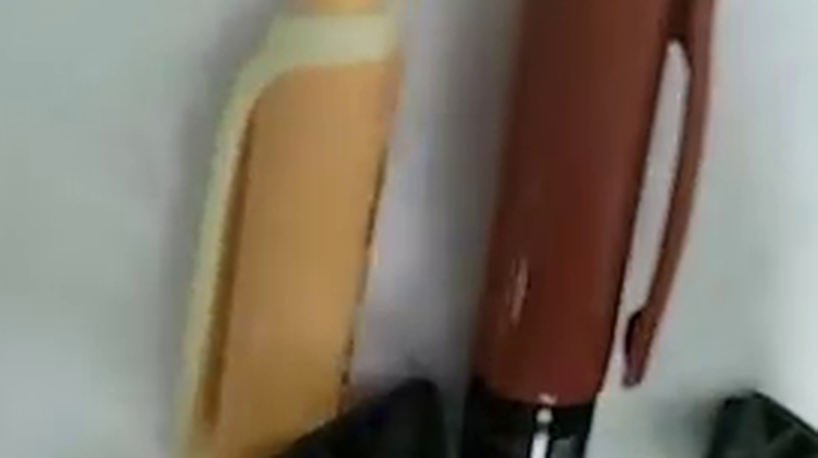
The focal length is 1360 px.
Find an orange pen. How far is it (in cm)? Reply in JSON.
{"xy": [295, 205], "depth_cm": 13.0}
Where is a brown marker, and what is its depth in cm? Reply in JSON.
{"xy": [585, 175], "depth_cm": 12.6}
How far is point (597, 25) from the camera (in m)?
0.12
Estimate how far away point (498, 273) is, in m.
0.13
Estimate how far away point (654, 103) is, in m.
0.13
